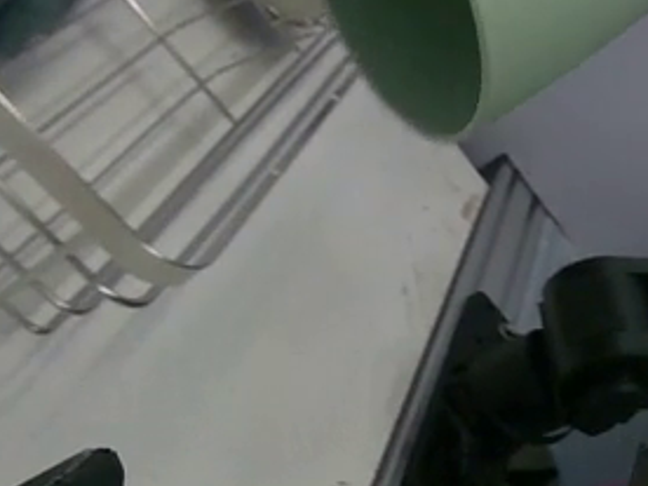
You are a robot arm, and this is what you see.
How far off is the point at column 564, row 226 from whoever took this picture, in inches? Roughly 32.8 inches from the viewpoint.
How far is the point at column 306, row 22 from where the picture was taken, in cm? Looks like 59.4 centimetres.
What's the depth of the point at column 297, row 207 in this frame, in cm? Roughly 56.5 centimetres from the viewpoint.
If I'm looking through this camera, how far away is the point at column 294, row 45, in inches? 25.2 inches, roughly.
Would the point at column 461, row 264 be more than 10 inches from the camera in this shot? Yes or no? Yes.
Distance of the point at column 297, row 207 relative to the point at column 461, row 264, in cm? Roughly 17.5 centimetres in a straight line.
